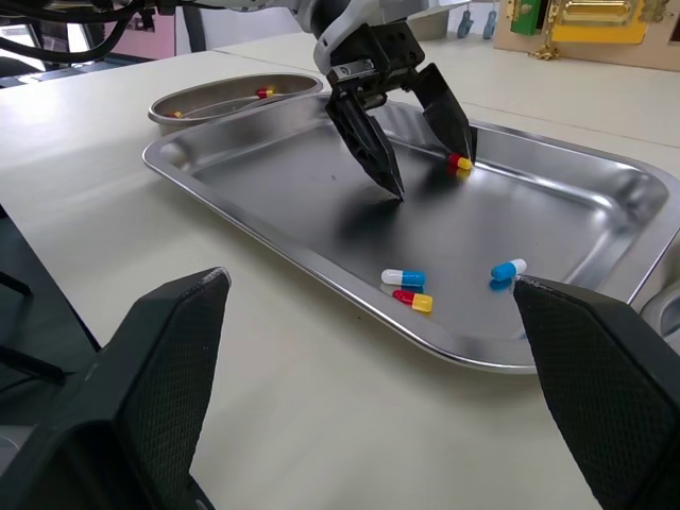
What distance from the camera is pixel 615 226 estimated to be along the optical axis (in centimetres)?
23.6

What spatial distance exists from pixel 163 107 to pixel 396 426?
382 mm

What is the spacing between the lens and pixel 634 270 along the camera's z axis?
0.173 meters

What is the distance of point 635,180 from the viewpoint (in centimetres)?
24.3

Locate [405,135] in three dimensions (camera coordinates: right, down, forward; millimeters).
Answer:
(53, -103, 349)

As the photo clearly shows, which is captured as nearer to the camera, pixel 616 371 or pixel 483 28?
pixel 616 371

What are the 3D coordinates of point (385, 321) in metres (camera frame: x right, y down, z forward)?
(0.016, 0.023, 0.155)

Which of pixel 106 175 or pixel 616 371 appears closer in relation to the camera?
pixel 616 371

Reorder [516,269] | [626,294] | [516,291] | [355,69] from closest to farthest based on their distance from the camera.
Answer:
[516,291], [626,294], [516,269], [355,69]

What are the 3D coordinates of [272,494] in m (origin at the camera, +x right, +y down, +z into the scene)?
(-0.022, 0.074, 0.130)

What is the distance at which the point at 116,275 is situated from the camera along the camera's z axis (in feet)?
0.734

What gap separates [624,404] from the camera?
6.4 centimetres

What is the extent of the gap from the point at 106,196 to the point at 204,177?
71mm

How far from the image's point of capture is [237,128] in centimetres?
33.5

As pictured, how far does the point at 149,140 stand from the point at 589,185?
364 mm

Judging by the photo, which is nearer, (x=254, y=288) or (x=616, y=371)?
(x=616, y=371)

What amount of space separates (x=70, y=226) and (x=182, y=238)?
82 millimetres

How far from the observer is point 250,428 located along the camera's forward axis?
14.8 cm

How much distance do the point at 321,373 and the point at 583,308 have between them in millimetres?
112

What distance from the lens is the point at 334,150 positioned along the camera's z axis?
344 millimetres

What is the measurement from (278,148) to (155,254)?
154 millimetres

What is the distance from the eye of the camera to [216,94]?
45.2 cm

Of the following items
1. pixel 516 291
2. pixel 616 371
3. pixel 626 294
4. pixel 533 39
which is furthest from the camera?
pixel 533 39
